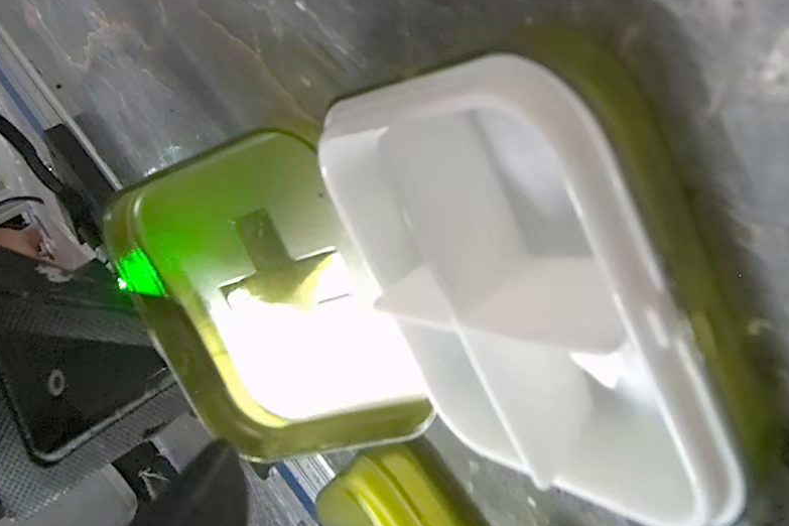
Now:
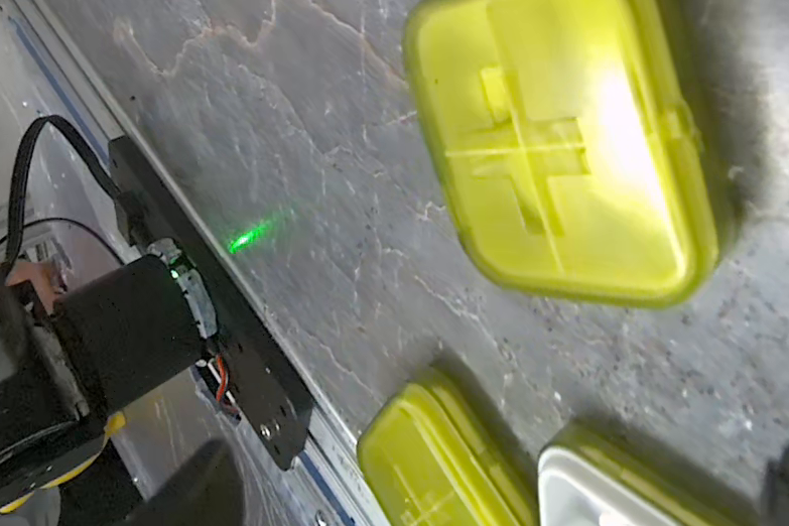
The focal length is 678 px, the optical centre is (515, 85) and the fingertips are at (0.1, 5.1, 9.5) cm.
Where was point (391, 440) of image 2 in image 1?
[341, 518]
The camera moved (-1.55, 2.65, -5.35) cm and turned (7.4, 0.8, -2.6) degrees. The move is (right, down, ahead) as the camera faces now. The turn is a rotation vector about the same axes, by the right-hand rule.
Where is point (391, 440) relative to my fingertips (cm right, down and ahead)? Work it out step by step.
Same point in image 1: (341, 518)
Lens distortion: small
Corrected for the turn = (341, 518) rotated by (-7.4, -0.8, 2.6) degrees = (289, 646)
Parallax in y = 646 - 440 = 206 px
Pixels from centre = 646 - 85 = 561 px
Depth = (focal length * move down - pixels from centre * move ahead) / parallax = (678 * 2.65 - 561 * (-5.35)) / 206 = (1796.7 - (-3001.35)) / 206 = 4798.05 / 206 = 23.3 cm
Right of the camera ~ -4.3 cm
Down from the camera ~ 11.4 cm
From the fingertips = (right, down, depth) - fingertips = (-4.3, 11.4, 23.3) - (0.1, 5.1, 9.5) = (-4.4, 6.3, 13.8) cm
Between the fingers? no
